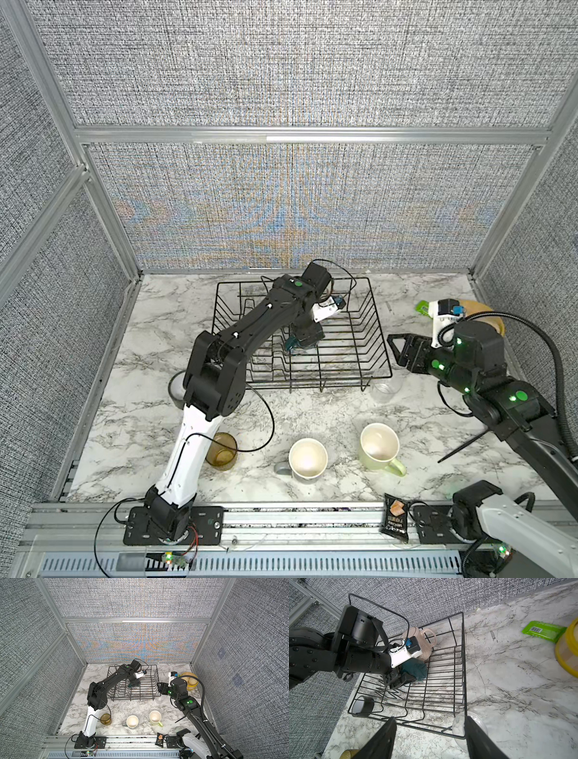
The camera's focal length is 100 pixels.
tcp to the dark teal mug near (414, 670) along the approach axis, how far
21.9 cm.
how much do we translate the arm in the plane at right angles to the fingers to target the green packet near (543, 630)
It needs 33.1 cm right and 4.2 cm up.
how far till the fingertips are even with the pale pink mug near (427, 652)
Looks like 33.4 cm.
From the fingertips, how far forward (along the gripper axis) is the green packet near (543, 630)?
Approximately 24.6 cm.
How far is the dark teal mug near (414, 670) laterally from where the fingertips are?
Roughly 5.2 cm left.
